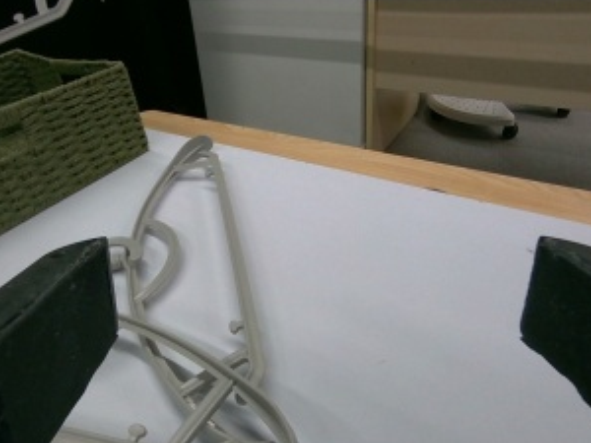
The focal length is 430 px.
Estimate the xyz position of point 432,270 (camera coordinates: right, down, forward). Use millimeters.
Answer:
(111, 40, 353)

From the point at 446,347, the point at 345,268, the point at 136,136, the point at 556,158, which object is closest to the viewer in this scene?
the point at 446,347

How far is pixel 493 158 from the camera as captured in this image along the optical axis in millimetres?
1641

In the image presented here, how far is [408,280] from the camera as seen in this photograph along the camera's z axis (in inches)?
13.58

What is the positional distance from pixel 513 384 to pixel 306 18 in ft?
4.730

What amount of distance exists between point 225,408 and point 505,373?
0.583 feet

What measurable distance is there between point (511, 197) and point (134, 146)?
454mm

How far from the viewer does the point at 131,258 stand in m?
0.373

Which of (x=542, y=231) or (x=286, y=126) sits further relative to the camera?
(x=286, y=126)

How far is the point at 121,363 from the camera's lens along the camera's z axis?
0.296 m

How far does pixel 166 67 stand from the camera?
4.910 ft

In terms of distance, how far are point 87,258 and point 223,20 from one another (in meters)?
1.726

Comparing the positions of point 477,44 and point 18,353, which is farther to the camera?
point 477,44

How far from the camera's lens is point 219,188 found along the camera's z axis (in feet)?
1.542

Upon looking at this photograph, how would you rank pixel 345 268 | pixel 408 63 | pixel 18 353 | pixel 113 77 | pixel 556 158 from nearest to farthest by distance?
1. pixel 18 353
2. pixel 345 268
3. pixel 113 77
4. pixel 408 63
5. pixel 556 158

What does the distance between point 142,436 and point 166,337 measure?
0.070 metres

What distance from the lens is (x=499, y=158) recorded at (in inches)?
64.47

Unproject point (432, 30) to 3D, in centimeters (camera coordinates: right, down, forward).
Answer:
(41.3, -57.8, 131.1)

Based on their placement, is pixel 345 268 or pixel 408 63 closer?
pixel 345 268

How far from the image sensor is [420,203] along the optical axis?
1.410 ft

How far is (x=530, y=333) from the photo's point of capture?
0.299 feet

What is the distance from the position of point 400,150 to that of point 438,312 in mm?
1514

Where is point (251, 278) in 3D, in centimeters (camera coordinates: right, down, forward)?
(-3.8, 4.8, 35.9)
